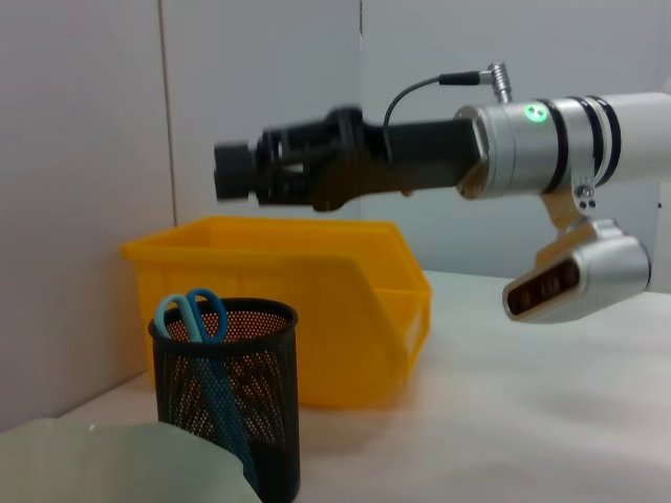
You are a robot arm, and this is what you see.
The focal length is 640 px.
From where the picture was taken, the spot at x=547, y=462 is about 40.1 centimeters away.
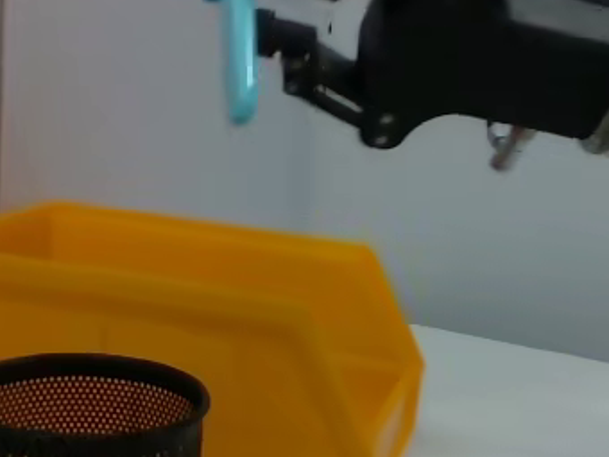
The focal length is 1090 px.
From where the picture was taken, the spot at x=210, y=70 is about 74.0 centimeters away.
